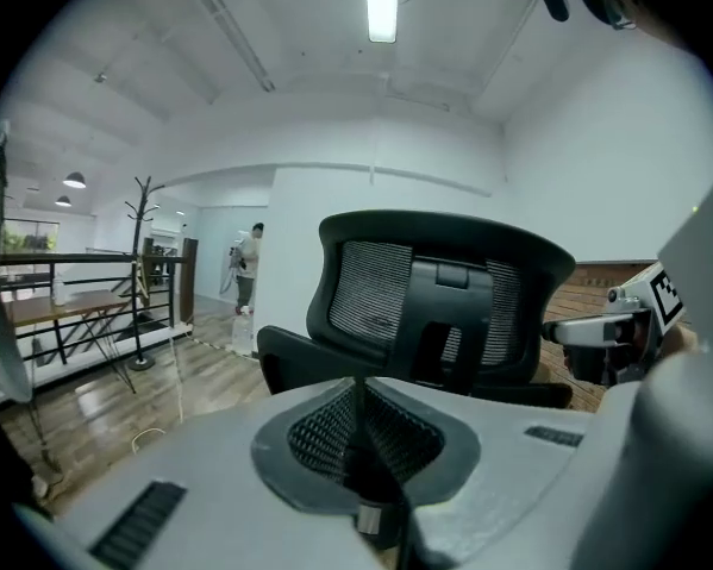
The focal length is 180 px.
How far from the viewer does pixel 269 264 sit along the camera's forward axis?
1.767 m

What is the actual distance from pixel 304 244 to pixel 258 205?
2800 mm

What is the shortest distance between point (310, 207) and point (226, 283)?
3.368m

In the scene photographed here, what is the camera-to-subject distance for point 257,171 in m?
1.773

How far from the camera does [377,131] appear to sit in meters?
1.541

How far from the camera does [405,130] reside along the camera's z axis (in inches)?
59.82

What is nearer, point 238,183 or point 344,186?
point 344,186

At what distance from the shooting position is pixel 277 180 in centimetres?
169.0

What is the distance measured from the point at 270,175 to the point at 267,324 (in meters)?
1.728

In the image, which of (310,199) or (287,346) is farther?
(310,199)

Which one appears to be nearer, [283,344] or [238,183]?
[283,344]

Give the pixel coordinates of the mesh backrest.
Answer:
[442, 304]

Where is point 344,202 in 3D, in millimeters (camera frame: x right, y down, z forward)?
(-116, -797, 1660)

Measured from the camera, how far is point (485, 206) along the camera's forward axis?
5.075 ft

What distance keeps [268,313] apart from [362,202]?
4.871 feet

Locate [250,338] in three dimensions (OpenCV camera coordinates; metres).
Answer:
(-1.221, 0.610, 1.853)

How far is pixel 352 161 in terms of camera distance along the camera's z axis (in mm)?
1585

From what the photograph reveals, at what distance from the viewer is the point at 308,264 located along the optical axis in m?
1.735
